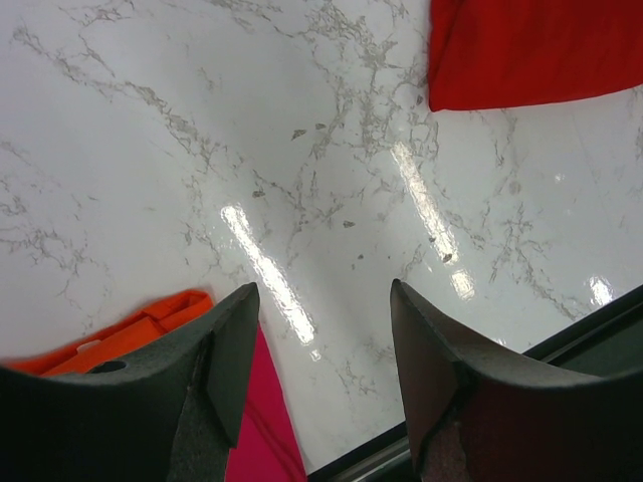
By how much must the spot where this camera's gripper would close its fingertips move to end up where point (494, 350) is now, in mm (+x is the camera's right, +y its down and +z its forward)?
(38, 5, -63)

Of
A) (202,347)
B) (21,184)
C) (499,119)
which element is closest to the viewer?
(202,347)

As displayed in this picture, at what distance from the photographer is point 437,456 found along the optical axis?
0.288ft

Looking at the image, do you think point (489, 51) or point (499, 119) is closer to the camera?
point (489, 51)

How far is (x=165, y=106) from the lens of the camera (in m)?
0.32

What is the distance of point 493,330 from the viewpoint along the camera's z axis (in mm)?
407

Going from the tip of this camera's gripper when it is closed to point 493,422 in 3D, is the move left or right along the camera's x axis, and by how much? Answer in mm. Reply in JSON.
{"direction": "right", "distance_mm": 27}

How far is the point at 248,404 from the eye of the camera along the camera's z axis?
33.2 cm

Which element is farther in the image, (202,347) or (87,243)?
(87,243)

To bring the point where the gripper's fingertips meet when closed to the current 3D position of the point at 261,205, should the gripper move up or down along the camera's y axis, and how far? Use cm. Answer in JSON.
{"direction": "up", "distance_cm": 5.1}

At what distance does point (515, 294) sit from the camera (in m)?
0.40

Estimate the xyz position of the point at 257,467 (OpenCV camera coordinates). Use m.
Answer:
(-0.060, 0.195, 0.338)

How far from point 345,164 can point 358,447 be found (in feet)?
0.96

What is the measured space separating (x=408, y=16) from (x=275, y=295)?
272 mm

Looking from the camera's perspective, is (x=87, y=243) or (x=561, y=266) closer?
(x=87, y=243)

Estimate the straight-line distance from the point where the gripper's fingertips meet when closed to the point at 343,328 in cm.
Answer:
24.4

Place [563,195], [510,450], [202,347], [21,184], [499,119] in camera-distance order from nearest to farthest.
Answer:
[510,450] → [202,347] → [21,184] → [499,119] → [563,195]

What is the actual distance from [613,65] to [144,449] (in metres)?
0.46

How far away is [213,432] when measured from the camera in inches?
3.61

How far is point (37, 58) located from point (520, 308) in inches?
19.17

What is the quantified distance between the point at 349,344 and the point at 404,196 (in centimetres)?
15.4

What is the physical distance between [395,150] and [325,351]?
20.3cm

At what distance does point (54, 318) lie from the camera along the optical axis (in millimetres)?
344

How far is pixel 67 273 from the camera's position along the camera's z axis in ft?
1.11

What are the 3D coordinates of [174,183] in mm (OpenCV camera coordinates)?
(-131, -51, 335)

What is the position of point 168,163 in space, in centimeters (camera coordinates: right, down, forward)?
(-13.5, -6.7, 33.1)

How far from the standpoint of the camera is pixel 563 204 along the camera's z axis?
0.39 m
